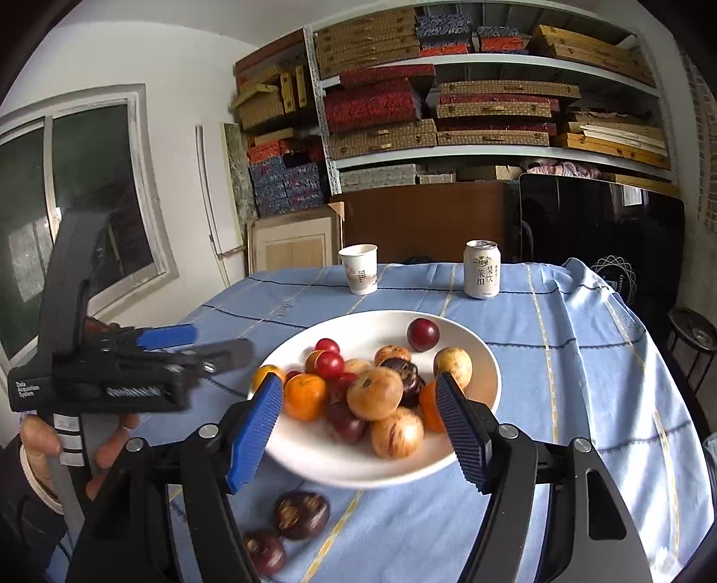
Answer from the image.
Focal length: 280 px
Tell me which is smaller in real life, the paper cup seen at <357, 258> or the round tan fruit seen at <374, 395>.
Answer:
The round tan fruit
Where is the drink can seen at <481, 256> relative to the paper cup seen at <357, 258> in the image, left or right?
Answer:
Right
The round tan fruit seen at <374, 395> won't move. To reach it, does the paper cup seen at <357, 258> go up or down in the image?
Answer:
Down
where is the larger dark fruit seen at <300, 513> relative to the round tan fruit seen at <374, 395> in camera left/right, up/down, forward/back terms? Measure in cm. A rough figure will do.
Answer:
Left: 5 centimeters / down: 8 centimeters / back: 4 centimeters
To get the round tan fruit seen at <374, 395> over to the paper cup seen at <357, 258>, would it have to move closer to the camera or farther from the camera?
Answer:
Farther
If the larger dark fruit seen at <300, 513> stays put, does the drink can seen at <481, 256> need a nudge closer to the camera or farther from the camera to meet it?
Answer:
Closer
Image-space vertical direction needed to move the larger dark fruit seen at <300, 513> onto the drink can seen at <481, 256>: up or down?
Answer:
Up
